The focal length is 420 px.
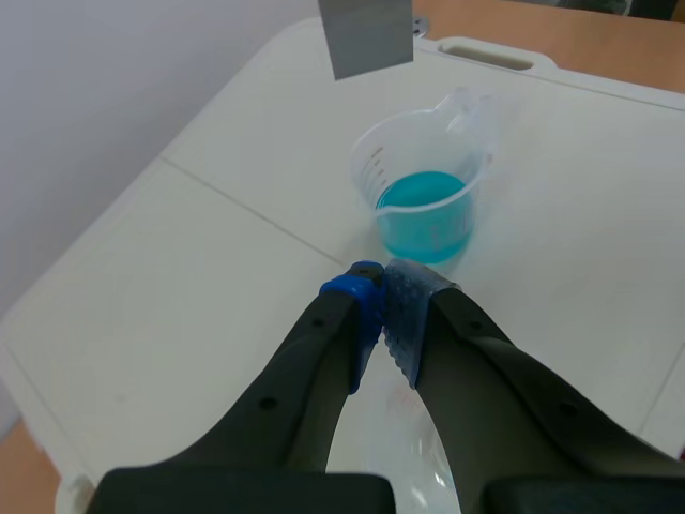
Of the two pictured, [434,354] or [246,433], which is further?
[434,354]

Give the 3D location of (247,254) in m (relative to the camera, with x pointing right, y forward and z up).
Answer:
(-0.091, 0.394, 0.010)

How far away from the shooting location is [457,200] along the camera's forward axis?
0.919 feet

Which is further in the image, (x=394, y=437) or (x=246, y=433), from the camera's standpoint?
(x=394, y=437)

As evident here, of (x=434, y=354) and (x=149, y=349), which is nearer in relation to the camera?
(x=434, y=354)

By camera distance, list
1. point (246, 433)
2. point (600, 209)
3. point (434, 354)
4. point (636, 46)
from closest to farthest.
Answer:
point (246, 433) < point (434, 354) < point (600, 209) < point (636, 46)

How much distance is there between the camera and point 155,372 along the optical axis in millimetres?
361

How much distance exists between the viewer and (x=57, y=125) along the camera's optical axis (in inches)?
20.94

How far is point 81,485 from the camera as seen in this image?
33.5 centimetres

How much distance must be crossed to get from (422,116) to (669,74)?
20.44 inches

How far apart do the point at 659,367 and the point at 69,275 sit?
531 mm

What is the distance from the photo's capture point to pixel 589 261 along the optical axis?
0.302m

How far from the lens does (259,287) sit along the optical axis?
0.372 metres

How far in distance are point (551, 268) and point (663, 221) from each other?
0.085 m

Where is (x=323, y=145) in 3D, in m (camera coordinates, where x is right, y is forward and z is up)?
(-0.022, 0.433, 0.123)

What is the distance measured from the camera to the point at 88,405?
36.4cm

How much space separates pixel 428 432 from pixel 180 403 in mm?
199

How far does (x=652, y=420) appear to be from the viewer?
24.8cm

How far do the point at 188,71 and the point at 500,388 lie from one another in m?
0.674

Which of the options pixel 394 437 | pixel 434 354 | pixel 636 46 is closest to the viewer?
pixel 434 354

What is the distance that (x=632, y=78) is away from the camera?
1.994 ft

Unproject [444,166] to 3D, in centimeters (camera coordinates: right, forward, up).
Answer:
(7.8, 33.3, 7.8)
